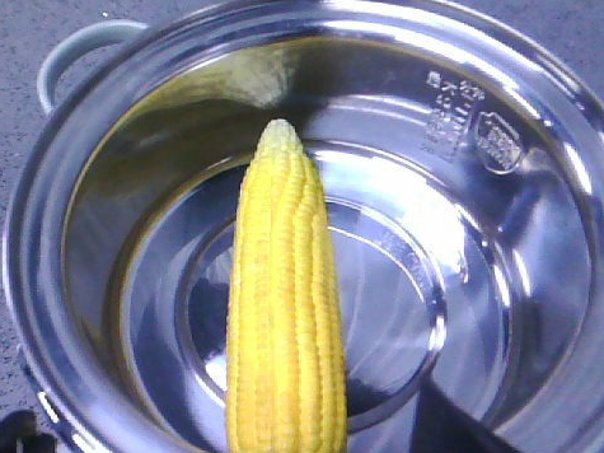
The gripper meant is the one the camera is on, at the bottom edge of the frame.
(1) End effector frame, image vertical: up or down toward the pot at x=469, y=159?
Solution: up
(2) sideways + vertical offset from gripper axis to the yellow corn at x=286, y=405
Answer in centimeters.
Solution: right 2.1; down 4.6
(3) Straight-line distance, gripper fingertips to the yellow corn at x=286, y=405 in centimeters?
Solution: 10.3
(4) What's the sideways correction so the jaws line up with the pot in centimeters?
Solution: right 11.3
